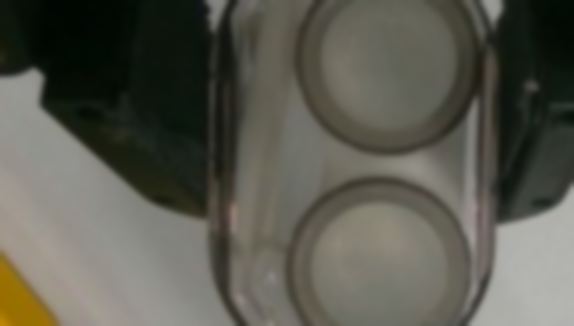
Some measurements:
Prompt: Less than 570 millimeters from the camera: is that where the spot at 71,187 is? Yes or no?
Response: yes

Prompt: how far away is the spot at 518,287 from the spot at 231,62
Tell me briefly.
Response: 212 millimeters or so.

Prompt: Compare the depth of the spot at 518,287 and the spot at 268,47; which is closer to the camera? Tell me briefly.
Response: Should be the spot at 268,47.

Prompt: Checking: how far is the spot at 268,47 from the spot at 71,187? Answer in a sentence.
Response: I'd say 219 millimeters.

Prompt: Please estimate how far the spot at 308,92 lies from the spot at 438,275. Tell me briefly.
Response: About 27 millimeters, straight-line.

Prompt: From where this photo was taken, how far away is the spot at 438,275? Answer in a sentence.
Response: It's roughly 78 millimeters from the lens.

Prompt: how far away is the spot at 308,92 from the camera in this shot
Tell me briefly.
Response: Somewhere near 82 millimeters.

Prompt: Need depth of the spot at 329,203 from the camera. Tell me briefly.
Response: 80 millimeters.

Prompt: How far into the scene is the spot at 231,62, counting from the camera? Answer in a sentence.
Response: The spot at 231,62 sits about 89 millimeters away.

